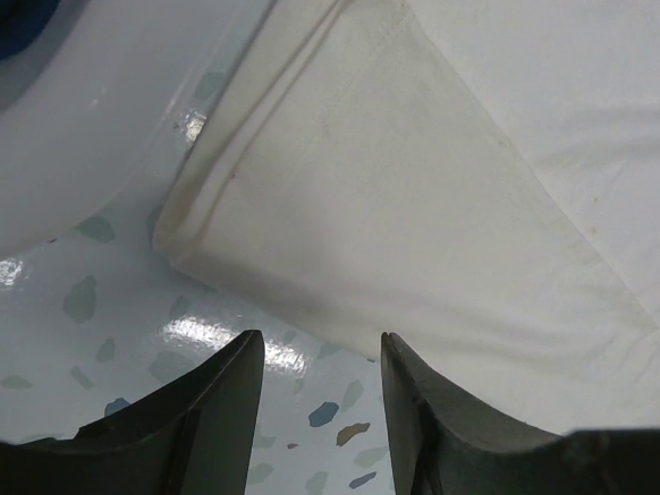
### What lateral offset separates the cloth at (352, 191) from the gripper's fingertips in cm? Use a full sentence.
Taken left-right from the claw, the cloth at (352, 191) is located 1.1 centimetres right.

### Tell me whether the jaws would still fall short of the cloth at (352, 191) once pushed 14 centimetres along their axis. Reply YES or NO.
NO

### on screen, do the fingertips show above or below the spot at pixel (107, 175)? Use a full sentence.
In the photo, the fingertips are below the spot at pixel (107, 175).

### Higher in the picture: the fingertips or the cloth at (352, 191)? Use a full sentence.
The cloth at (352, 191) is higher in the picture.

